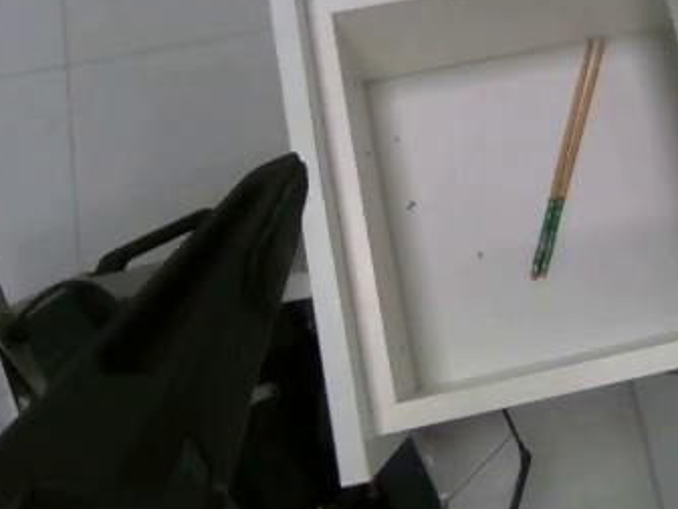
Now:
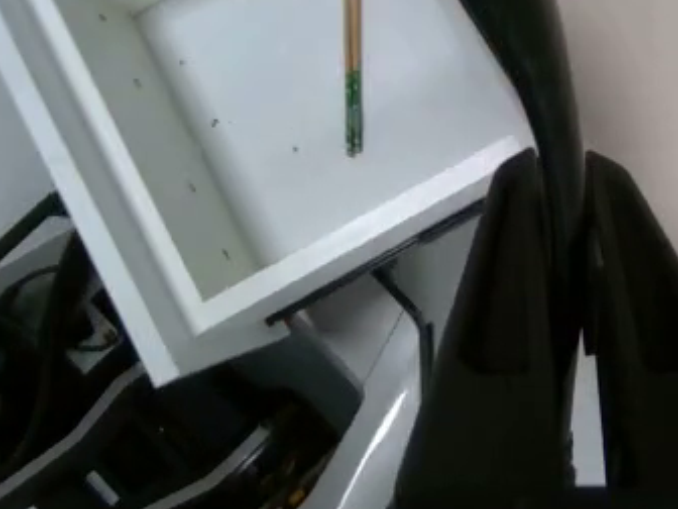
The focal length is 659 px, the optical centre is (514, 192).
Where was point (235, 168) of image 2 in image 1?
[416, 255]
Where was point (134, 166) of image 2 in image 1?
[367, 245]
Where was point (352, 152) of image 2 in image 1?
[536, 275]
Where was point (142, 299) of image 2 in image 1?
[354, 390]
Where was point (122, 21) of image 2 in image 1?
[361, 88]
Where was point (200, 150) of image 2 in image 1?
[389, 228]
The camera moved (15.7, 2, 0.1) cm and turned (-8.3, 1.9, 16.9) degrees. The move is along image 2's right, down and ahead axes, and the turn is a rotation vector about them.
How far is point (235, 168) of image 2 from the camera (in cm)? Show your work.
Match in image 1: (416, 255)
Lens distortion: small
Corrected for the turn = (416, 255) rotated by (8.3, -1.9, -16.9) degrees = (403, 190)
Disparity in x = 403 - 235 = 168 px
Pixels from centre = 403 - 514 = -111 px
Depth = (focal length · move right - pixels from centre · move ahead) / disparity = (659 · 15.7 - (-111) · 0.1) / 168 = (10346.3 - (-11.1)) / 168 = 10357.4 / 168 = 61.7 cm
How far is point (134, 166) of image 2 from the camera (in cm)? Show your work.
Match in image 1: (367, 245)
Lens distortion: small
Corrected for the turn = (367, 245) rotated by (8.3, -1.9, -16.9) degrees = (353, 195)
Disparity in x = 353 - 134 = 219 px
Pixels from centre = 353 - 514 = -161 px
Depth = (focal length · move right - pixels from centre · move ahead) / disparity = (659 · 15.7 - (-161) · 0.1) / 219 = (10346.3 - (-16.1)) / 219 = 10362.4 / 219 = 47.3 cm
